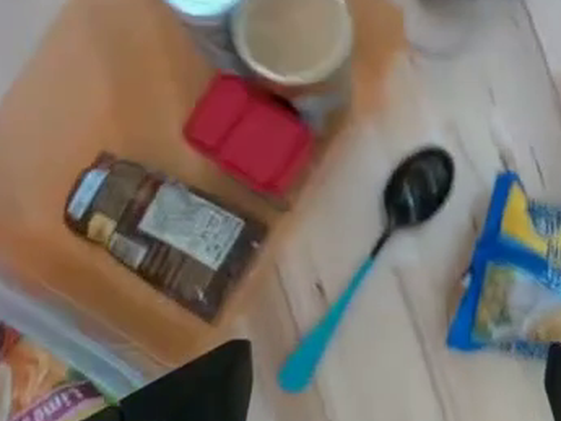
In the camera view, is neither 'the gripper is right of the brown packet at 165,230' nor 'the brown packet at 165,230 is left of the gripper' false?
yes
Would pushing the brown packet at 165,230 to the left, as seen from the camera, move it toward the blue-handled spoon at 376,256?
no
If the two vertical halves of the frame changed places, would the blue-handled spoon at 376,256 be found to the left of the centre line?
yes
